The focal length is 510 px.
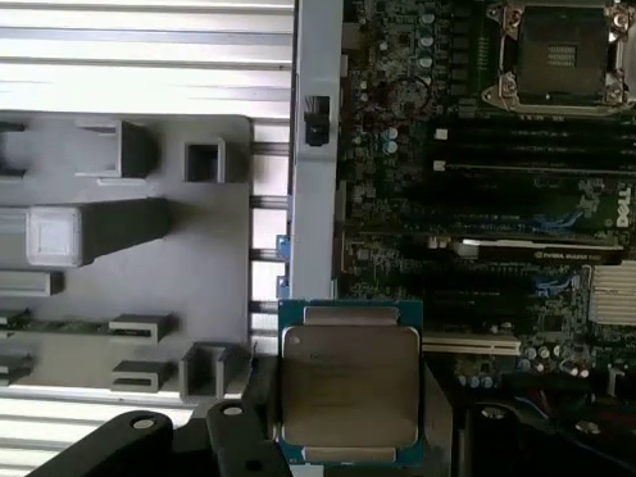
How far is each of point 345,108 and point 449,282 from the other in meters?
0.14

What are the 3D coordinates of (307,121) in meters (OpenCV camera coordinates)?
(-0.004, -0.046, 0.198)

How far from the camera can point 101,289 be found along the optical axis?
1.242ft

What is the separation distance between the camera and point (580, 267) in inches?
13.85

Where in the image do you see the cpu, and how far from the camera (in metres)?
(349, 385), 0.159 metres

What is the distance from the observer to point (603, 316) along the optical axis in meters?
0.35

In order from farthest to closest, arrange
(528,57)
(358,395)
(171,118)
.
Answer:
(171,118) > (528,57) > (358,395)

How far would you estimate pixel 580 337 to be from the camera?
14.10 inches

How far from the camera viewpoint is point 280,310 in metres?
0.16

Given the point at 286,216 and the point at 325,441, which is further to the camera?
the point at 286,216

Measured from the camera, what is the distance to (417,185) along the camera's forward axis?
0.35 m

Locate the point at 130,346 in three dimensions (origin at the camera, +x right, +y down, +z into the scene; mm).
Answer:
(-142, 81, 382)

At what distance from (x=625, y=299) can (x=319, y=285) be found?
0.26 m

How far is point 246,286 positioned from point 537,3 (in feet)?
0.92

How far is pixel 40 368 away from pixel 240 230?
19.0 cm

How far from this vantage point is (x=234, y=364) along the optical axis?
0.37 meters

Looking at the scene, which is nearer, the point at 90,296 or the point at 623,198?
the point at 623,198

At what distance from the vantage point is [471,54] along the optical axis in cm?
33.8
